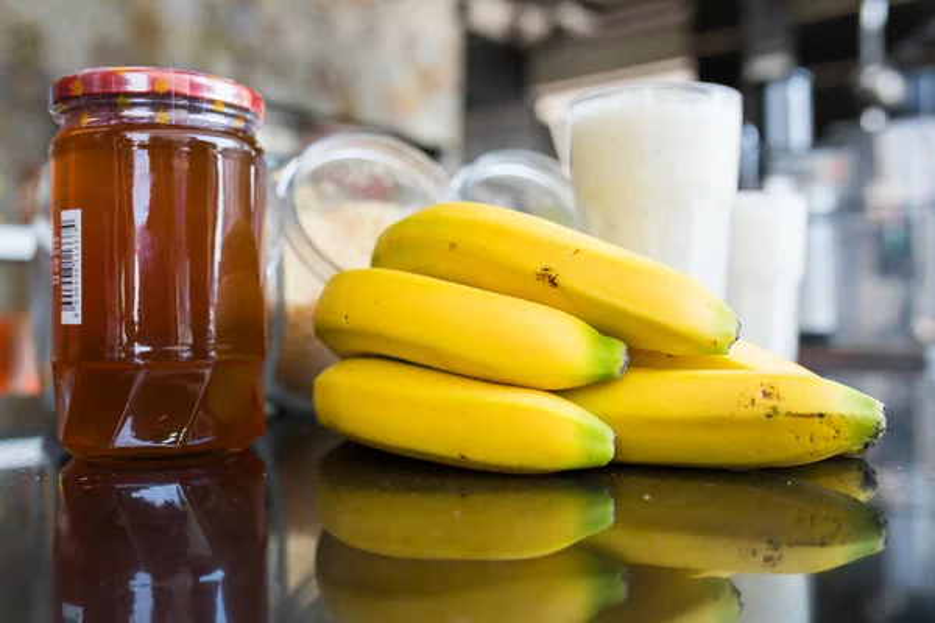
Along the viewing direction, how far away is the yellow banana seen at x=560, y=274 (inches)?

16.2

What's the camera depth reading for the bunch of banana seen at x=558, y=357 (inches)?

15.5

For this image, determine the depth of the glass of milk seen at x=659, y=172. [inches]

21.8

How far off is the surface at x=342, y=151 from whoever took this picture (inches)?

22.8

Kindly provide the distance between the glass of milk seen at x=659, y=172 and the bunch of banana seen at x=558, y=357. [inches]

7.5

Pick the nearer of the surface at x=231, y=391 and the surface at x=664, y=242.

surface at x=231, y=391

Guess how far the glass jar with lid seen at x=156, y=263 is from the lens. [inches]

16.2

